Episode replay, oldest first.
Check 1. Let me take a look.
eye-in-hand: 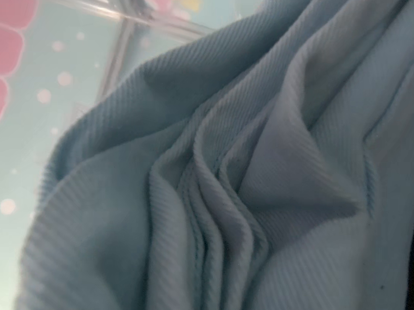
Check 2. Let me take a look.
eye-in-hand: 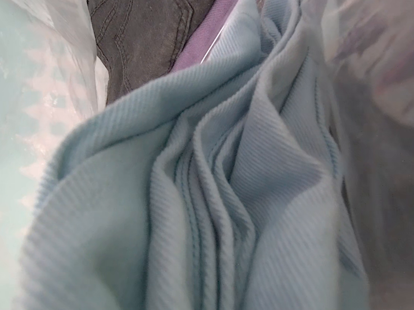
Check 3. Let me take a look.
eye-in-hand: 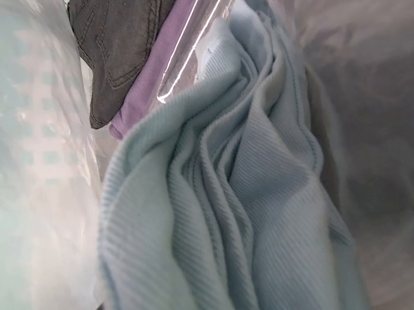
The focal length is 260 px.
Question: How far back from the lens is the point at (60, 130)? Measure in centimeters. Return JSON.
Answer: {"result_cm": 62.8}

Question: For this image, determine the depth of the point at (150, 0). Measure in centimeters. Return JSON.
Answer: {"result_cm": 26.7}

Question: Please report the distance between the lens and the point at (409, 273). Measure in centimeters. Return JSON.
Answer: {"result_cm": 12.5}

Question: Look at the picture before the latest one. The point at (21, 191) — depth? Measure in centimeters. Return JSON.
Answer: {"result_cm": 53.5}

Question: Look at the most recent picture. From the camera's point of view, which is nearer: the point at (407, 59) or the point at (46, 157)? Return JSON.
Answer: {"result": "point at (407, 59)"}

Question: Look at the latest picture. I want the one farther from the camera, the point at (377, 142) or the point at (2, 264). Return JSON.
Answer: {"result": "point at (2, 264)"}

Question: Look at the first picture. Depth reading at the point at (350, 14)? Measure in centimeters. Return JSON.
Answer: {"result_cm": 8.6}

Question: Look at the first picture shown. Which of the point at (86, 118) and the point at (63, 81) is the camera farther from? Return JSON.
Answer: {"result": "point at (63, 81)"}

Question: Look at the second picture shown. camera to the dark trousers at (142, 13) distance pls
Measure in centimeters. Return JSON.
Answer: {"result_cm": 28.3}

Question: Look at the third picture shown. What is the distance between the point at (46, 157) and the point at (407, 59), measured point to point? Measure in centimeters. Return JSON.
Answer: {"result_cm": 67.0}

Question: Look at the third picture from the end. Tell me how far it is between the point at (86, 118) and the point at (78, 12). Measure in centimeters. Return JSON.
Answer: {"result_cm": 64.4}

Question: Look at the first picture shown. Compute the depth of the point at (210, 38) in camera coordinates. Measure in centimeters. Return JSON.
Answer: {"result_cm": 9.7}

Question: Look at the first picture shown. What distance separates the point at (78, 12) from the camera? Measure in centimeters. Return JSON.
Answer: {"result_cm": 59.9}

